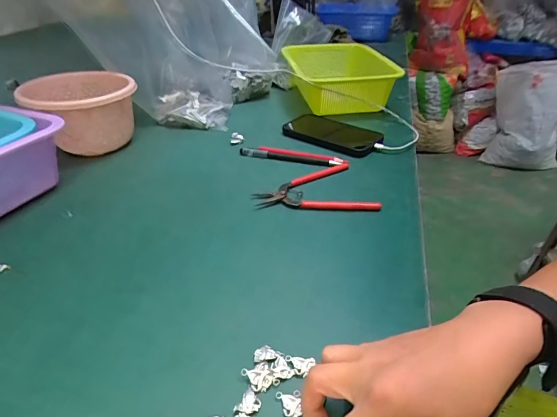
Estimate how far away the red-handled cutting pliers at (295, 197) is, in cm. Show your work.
Opposite edges: (255, 199), (380, 202)
Real span across the line of sight ≈ 16.6 cm
Span in pixels = √((380 - 255)² + (202 - 199)²) = 125 px
Focal length ≈ 360 px
Distance from the camera = focal length × real span / span in pixels = 360 × 16.6 / 125 = 47.8 cm
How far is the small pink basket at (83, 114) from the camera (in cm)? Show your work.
Opposite edges: (13, 91), (135, 91)
Real span across the line of sight ≈ 17.7 cm
Span in pixels = 135 - 13 = 122 px
Distance from the camera = focal length × real span / span in pixels = 360 × 17.7 / 122 = 52.2 cm
